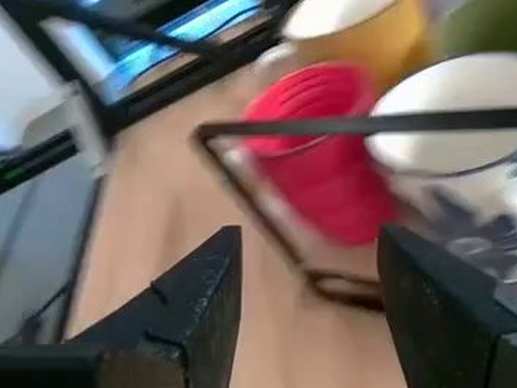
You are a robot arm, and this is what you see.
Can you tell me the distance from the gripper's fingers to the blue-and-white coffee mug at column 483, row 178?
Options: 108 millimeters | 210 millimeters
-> 108 millimeters
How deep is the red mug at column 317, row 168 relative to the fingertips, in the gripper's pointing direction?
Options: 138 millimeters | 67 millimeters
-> 138 millimeters
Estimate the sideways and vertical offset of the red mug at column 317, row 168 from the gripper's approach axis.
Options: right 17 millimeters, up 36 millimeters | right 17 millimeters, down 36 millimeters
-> right 17 millimeters, down 36 millimeters
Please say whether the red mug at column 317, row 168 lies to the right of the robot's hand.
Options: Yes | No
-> Yes
